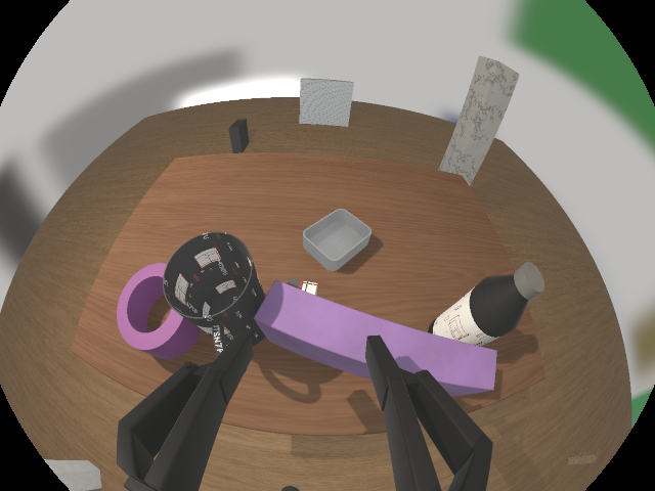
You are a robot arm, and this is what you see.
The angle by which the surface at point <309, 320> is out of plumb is 90 deg.
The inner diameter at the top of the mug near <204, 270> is 8.2 cm.
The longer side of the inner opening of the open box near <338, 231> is 8.2 cm.
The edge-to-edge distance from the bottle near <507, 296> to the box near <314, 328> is 0.8 cm.
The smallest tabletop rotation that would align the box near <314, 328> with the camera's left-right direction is 21 deg.
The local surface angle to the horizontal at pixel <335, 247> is 0 deg.
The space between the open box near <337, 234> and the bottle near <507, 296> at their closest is 14.7 cm.
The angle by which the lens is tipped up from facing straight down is 38 deg.
